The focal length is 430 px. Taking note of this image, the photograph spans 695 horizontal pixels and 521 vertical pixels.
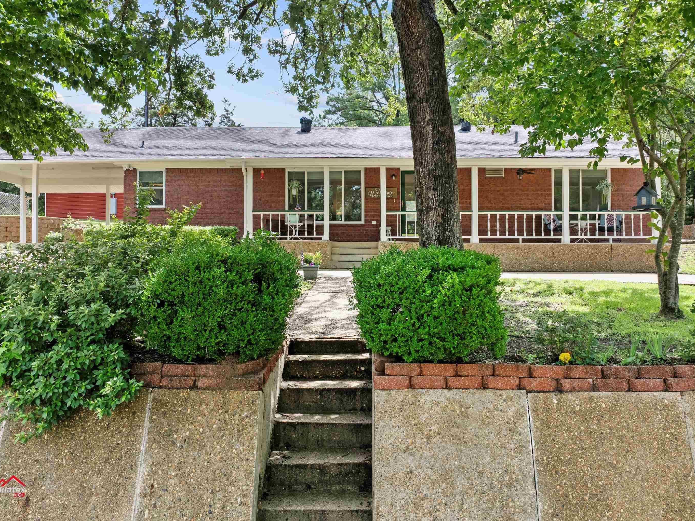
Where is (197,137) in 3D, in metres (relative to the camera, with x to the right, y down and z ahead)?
(-5.49, -4.48, 15.78)

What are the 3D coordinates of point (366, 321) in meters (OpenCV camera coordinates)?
(0.14, 0.43, 3.05)

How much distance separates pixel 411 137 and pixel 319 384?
2.41 m

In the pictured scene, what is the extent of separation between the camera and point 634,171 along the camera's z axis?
45.6 ft

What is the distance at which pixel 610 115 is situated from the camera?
6.39m

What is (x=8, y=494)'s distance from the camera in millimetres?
2865

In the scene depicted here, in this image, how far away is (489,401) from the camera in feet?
9.51

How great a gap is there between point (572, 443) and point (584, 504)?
36cm

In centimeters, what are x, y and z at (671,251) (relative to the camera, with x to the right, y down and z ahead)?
(410, -11, 540)

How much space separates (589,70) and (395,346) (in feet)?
12.3

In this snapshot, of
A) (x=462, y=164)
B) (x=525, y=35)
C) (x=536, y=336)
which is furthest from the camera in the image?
(x=462, y=164)

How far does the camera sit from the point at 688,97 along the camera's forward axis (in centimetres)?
546

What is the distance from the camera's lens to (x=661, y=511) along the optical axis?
273cm

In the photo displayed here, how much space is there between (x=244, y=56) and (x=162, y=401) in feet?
21.7

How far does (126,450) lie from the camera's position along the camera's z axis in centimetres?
290

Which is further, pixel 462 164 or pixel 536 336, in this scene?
pixel 462 164

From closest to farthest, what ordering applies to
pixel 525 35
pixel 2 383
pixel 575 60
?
pixel 2 383
pixel 575 60
pixel 525 35

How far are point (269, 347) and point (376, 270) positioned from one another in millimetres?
983

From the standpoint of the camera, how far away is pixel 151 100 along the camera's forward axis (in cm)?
711

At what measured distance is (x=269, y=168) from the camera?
14.7m

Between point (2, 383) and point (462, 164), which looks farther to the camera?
point (462, 164)

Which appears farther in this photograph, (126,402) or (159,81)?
(159,81)

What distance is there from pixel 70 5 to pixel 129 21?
991 millimetres
